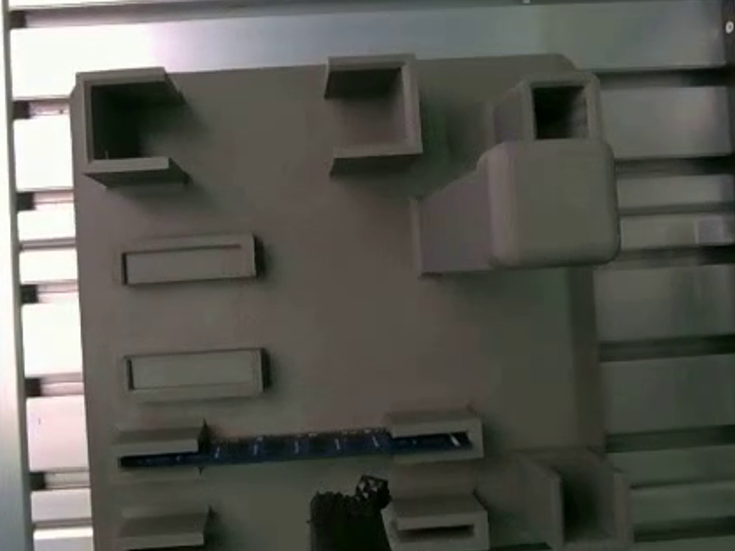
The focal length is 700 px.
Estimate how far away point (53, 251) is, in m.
0.297
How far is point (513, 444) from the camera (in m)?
0.293
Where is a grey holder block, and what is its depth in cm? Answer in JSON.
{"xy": [576, 495], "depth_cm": 27.3}
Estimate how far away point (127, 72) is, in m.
0.255
